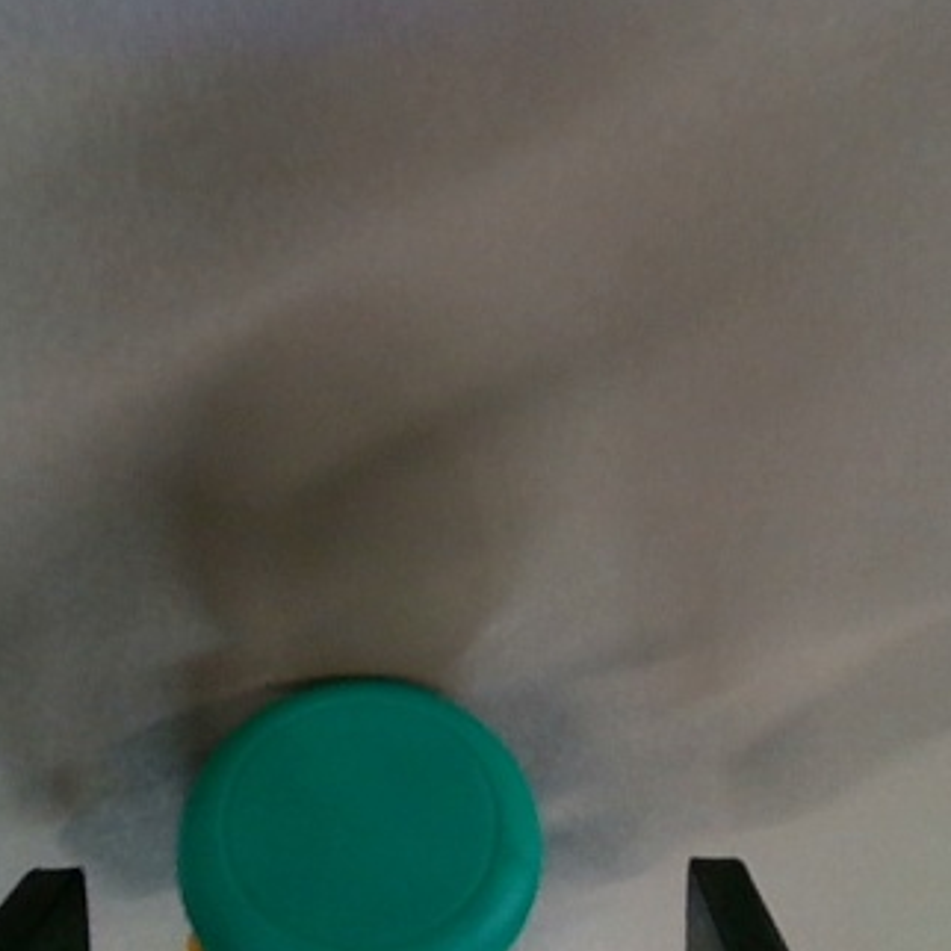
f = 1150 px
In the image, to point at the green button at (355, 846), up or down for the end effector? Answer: Up
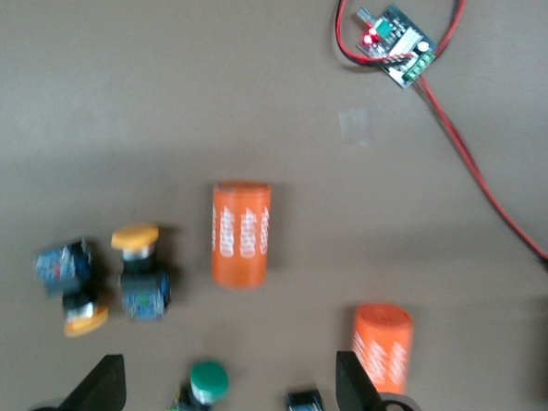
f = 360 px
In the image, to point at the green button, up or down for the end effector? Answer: Down
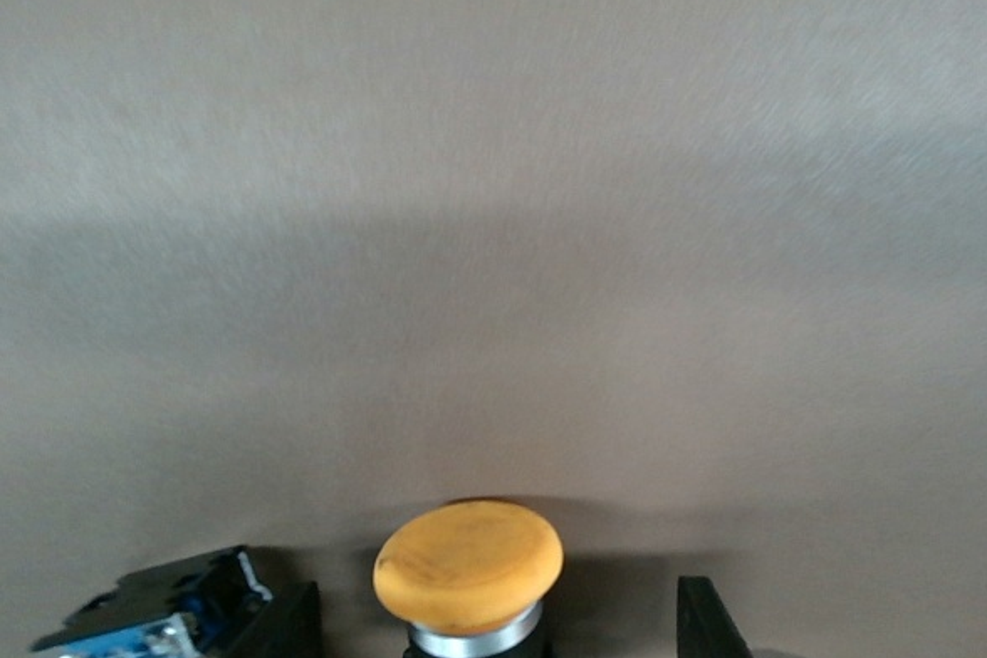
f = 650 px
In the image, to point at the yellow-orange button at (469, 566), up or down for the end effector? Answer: Up
